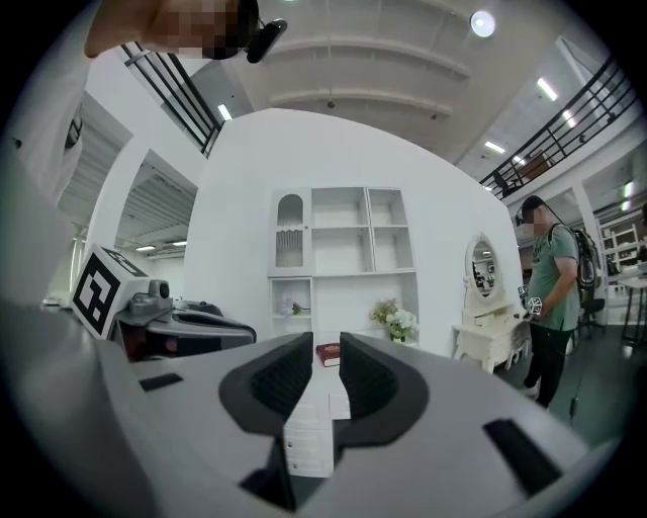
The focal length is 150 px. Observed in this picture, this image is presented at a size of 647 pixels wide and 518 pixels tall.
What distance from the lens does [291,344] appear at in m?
0.092

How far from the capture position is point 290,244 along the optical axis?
3.312 ft

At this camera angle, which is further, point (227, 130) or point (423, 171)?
point (227, 130)

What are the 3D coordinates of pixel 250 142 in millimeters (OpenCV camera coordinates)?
(-960, -1482, 1536)

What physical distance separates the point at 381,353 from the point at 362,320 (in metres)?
1.190

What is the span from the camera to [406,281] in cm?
108.5

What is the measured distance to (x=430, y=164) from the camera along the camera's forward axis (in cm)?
140.1

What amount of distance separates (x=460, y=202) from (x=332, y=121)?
1.811 metres

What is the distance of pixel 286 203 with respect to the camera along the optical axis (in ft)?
3.528

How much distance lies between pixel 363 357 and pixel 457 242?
5.680 feet

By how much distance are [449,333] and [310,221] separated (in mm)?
1549

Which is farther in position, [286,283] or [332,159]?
[332,159]

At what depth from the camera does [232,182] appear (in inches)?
56.11

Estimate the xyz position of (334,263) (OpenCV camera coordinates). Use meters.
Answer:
(0.065, 0.035, 1.235)

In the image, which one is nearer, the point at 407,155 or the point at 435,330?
the point at 435,330

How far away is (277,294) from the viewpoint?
1.058 meters

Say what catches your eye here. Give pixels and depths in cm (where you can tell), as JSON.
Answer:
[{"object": "flower vase", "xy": [399, 322], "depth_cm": 71.3}, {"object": "person", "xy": [554, 293]}, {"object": "red book", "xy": [329, 354], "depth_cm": 80.2}]

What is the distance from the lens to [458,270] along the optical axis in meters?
1.184
